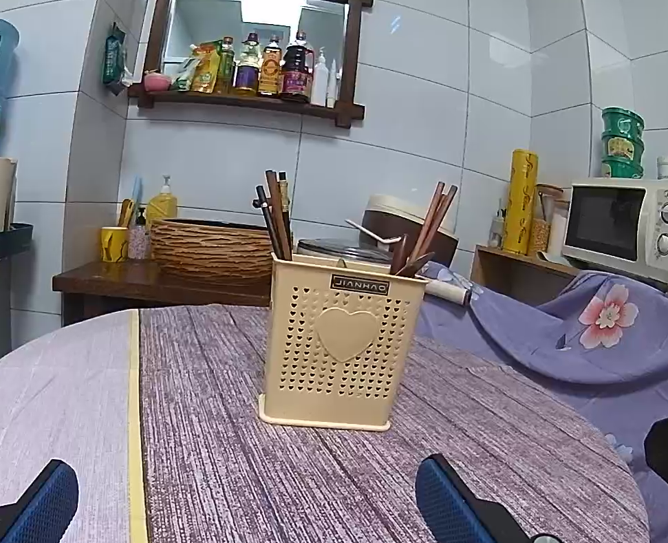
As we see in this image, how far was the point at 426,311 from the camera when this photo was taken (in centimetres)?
100.6

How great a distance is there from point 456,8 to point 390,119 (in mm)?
609

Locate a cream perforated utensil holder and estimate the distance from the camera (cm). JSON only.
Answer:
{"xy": [343, 350], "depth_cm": 38.1}

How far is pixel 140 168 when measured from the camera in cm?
129.4

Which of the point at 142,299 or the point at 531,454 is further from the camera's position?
the point at 142,299

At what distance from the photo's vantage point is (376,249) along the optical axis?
1.099m

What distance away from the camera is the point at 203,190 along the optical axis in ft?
4.411

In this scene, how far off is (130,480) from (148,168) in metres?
1.257

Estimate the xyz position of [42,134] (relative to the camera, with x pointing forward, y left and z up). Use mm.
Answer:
(862, 718, 391)

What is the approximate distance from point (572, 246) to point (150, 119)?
4.582 feet

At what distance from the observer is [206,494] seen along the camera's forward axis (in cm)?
25.5

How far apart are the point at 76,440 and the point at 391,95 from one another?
1.437 meters

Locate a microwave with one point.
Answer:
(626, 227)

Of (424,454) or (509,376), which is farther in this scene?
(509,376)

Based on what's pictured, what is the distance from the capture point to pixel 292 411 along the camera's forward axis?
38.5 centimetres

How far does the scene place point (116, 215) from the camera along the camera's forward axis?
129.3 centimetres

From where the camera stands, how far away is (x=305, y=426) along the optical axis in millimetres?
386

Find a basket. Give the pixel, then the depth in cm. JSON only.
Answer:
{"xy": [210, 251], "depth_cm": 95.8}

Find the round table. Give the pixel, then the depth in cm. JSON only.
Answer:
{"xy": [263, 537], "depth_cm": 22.4}

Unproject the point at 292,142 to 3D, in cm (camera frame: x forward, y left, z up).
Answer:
(137.8, 12.4, 43.8)
